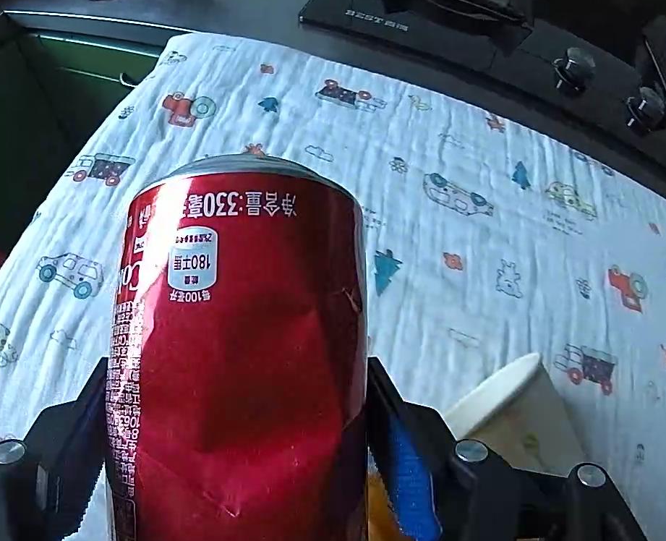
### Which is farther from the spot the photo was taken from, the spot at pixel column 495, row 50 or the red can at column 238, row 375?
The spot at pixel column 495, row 50, it's more distant.

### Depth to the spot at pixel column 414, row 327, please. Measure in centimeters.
Around 26.3 cm.

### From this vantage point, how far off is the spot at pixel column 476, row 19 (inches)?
That's 18.2 in.

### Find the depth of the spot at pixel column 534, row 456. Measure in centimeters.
Maybe 17.5 cm.

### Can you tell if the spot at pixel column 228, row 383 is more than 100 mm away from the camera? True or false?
False.

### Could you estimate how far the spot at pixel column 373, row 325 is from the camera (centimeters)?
About 26.0 cm.

